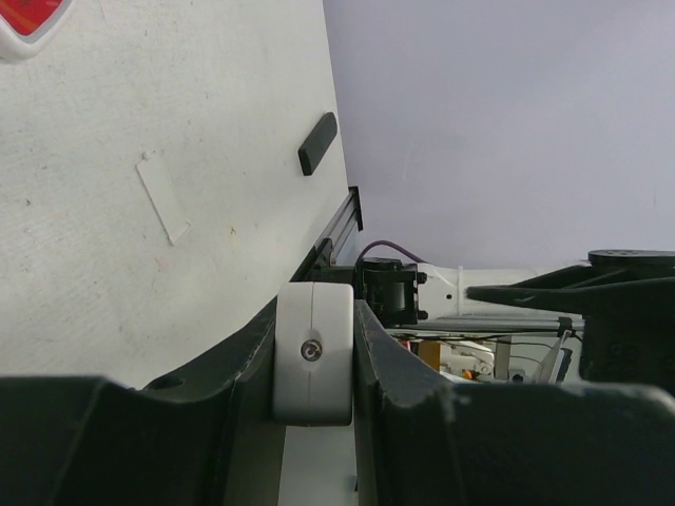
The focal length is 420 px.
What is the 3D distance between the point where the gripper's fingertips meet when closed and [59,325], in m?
0.151

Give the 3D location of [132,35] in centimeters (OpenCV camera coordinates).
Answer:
(-12.9, -14.2, 26.1)

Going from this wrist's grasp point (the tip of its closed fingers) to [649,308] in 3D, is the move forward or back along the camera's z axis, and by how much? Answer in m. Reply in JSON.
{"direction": "forward", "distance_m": 0.025}

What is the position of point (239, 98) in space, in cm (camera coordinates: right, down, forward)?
(-9.0, -15.1, 39.1)

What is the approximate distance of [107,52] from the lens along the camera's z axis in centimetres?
24.2

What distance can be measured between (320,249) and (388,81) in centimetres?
32.7

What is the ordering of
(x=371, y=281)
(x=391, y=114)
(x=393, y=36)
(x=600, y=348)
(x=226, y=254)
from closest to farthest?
1. (x=600, y=348)
2. (x=226, y=254)
3. (x=371, y=281)
4. (x=393, y=36)
5. (x=391, y=114)

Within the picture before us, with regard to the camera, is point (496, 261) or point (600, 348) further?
point (496, 261)

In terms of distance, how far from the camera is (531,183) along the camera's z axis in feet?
2.433

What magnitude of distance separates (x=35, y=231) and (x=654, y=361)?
0.299 meters

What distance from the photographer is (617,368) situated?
0.203 metres

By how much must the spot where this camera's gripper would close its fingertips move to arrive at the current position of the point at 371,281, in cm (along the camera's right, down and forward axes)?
(5.0, 1.3, 36.5)

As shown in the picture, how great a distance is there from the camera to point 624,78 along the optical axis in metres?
0.633

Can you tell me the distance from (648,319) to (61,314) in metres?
0.278

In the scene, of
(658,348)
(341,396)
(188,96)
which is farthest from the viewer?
(188,96)

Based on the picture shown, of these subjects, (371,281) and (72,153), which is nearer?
(72,153)

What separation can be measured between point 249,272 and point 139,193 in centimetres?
15.8

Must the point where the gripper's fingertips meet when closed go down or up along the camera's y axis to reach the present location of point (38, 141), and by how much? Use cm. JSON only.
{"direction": "up", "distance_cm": 7.4}

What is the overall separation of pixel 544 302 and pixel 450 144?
1.981 feet

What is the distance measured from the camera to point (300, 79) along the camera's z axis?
547 millimetres

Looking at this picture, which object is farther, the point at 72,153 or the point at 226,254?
the point at 226,254

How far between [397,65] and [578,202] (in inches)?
15.95

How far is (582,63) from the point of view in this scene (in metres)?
0.634

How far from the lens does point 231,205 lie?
1.234 ft

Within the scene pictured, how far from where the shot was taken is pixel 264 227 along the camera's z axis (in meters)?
0.440

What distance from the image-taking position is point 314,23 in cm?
60.8

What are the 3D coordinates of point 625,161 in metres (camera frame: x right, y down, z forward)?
(0.490, -0.162, 0.692)
